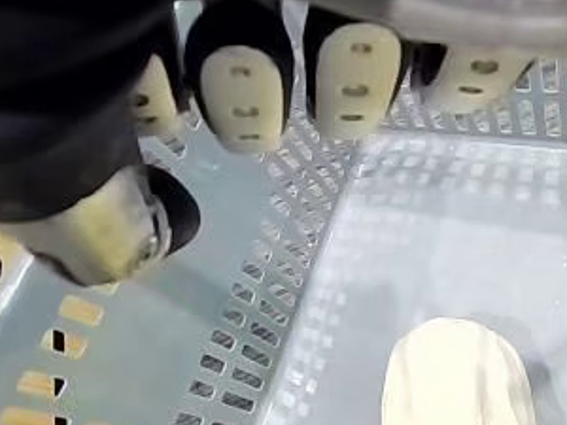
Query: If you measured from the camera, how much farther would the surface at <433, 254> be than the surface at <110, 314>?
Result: Looks like 11.8 cm.
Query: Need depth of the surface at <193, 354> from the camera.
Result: 28.2 cm, roughly.
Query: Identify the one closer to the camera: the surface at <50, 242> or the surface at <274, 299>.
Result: Going with the surface at <50, 242>.
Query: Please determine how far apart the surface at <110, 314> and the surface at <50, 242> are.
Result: That's roughly 14.9 cm.
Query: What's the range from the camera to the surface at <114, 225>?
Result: Around 8.9 cm.
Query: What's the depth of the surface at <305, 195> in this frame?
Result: About 34.8 cm.
